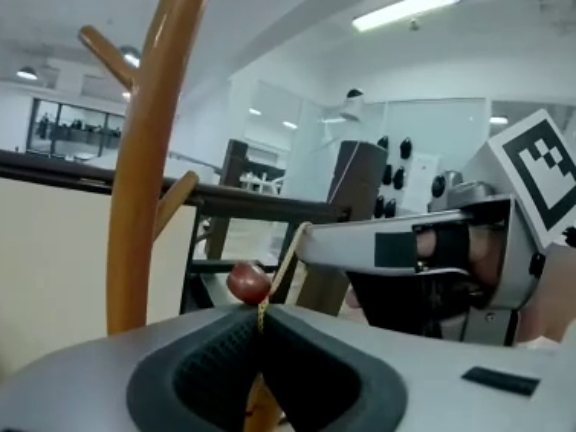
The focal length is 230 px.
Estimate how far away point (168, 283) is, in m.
0.498
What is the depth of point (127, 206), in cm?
13.5
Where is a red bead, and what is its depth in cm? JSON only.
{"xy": [249, 284], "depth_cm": 10.4}
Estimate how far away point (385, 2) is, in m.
1.952
